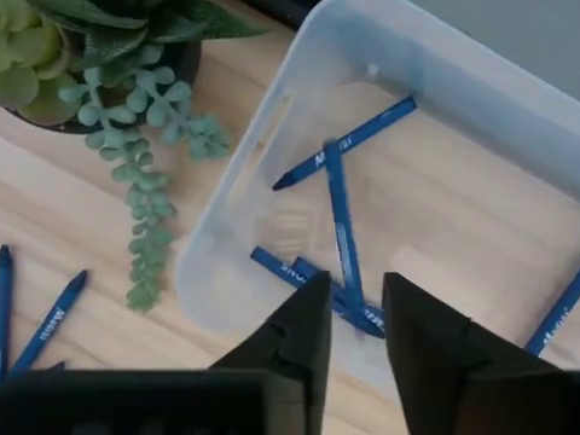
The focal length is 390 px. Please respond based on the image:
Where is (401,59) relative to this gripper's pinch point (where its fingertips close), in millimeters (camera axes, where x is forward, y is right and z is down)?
(62, 30, -89)

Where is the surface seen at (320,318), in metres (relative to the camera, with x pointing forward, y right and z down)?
(0.078, 0.006, 0.020)

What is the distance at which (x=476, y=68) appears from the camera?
15.1 cm

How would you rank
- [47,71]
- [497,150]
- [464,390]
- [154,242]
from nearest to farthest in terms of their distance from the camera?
1. [464,390]
2. [47,71]
3. [497,150]
4. [154,242]

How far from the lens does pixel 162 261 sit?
23.2cm

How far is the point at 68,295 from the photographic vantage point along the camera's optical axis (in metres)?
0.241

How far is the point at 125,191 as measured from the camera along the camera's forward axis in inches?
9.33

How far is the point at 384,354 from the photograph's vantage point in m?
0.227

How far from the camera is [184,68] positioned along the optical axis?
177mm

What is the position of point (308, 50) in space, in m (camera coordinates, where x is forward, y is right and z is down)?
(0.151, 0.008, -0.065)

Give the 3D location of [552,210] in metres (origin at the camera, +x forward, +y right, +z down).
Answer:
(0.209, 0.149, -0.004)

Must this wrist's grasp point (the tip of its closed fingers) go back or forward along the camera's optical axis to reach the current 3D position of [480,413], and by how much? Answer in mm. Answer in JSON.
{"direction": "back", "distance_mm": 52}

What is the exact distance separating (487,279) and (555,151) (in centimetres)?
7.8

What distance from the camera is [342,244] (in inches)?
8.56

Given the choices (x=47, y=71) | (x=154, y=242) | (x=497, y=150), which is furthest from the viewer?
(x=154, y=242)

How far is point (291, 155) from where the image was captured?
0.222m

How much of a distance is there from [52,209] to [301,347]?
0.229 meters

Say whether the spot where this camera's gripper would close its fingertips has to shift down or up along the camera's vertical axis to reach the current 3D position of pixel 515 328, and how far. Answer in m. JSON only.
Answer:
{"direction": "down", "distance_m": 0.045}

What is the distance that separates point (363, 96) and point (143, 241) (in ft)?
0.489

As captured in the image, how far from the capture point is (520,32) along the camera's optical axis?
0.204 metres

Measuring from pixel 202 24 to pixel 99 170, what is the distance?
0.426ft

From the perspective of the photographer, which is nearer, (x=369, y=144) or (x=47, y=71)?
(x=47, y=71)

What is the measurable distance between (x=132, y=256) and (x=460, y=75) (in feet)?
0.660

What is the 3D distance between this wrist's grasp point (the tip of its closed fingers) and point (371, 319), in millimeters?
124

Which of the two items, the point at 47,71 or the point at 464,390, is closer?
the point at 464,390

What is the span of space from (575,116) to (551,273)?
0.101m

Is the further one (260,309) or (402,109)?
(260,309)
